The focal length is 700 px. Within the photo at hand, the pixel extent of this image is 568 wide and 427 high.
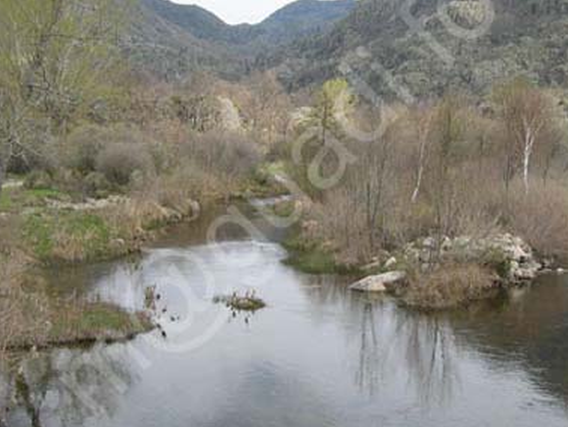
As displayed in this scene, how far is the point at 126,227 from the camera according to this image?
33.4 meters

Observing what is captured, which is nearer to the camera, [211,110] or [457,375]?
[457,375]

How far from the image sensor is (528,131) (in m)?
38.1

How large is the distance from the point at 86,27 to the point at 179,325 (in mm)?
11117

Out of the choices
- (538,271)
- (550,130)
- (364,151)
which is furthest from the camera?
(550,130)

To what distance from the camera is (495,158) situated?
125 ft

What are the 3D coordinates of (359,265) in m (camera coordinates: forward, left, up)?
(29.81, -3.24, -2.18)

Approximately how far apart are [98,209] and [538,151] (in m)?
24.8

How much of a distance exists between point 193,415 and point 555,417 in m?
7.90

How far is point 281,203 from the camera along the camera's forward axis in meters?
43.5

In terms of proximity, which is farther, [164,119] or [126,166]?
[164,119]

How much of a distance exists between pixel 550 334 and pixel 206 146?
3435 centimetres

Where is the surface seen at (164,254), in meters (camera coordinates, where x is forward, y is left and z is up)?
(31.56, 5.23, -1.79)

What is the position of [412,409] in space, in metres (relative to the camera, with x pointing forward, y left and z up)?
(15.99, -2.91, -4.42)

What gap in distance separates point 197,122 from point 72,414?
173ft

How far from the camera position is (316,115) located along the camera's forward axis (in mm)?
57419

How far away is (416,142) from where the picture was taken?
3578 cm

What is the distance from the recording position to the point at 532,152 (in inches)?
1574

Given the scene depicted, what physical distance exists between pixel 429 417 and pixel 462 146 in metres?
24.8

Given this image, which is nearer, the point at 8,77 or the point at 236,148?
the point at 8,77

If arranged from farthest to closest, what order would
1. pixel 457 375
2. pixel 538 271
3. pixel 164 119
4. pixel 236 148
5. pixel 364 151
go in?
1. pixel 164 119
2. pixel 236 148
3. pixel 364 151
4. pixel 538 271
5. pixel 457 375

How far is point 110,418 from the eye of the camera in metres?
15.4

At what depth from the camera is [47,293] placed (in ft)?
78.5
